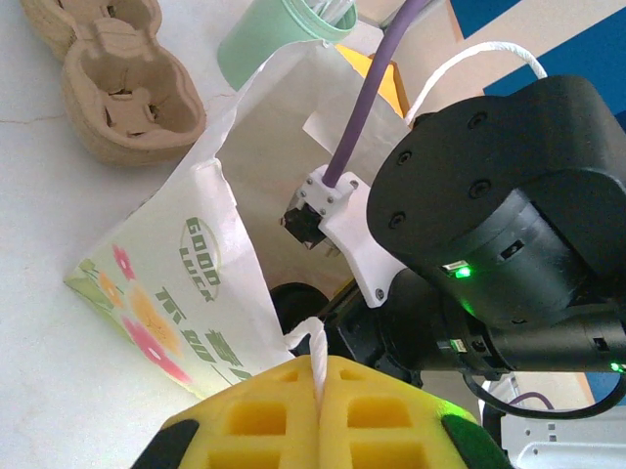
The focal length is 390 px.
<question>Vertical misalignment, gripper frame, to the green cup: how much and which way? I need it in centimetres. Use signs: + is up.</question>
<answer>+9.8</answer>
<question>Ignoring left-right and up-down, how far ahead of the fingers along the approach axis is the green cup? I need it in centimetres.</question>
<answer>41.7</answer>
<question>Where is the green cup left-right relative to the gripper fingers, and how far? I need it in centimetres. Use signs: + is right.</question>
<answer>-5.3</answer>
